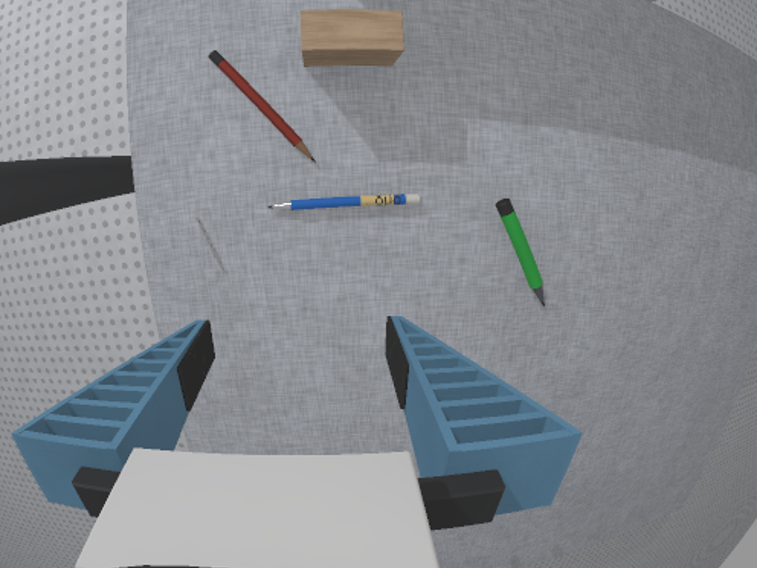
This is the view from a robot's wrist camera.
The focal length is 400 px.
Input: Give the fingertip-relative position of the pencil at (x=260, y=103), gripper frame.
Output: 0.047 m left; 0.109 m up; 0.244 m forward
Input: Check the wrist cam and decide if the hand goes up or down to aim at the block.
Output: up
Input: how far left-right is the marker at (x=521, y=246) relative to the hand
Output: 0.208 m right
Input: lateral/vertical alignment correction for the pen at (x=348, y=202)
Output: 0.032 m right; 0.016 m up
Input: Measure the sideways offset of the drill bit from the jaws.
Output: 0.100 m left
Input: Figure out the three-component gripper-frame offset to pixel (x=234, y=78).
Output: 0.071 m left; 0.134 m up; 0.245 m forward
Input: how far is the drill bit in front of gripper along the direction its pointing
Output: 0.247 m
